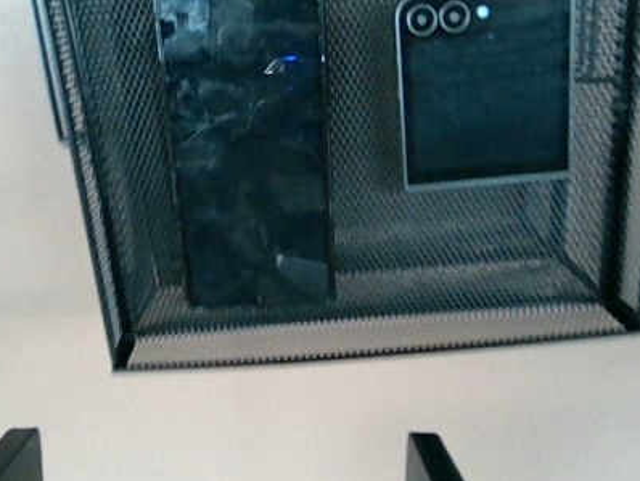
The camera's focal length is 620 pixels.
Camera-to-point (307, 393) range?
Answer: About 47.4 cm.
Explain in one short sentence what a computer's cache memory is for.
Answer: It keeps frequently used data close to the processor so that it can be reached faster.
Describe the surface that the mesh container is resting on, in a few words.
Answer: A plain, pale, smooth surface.
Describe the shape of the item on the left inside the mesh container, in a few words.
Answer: A long, flat rectangle.
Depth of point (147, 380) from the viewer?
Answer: About 46.5 cm.
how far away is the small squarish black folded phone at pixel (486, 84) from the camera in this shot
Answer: About 26.3 cm.
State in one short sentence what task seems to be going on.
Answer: A gripper seems to be placing phones into a mesh basket or picking them out of it.
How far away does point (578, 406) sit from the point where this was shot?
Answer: About 48.6 cm.
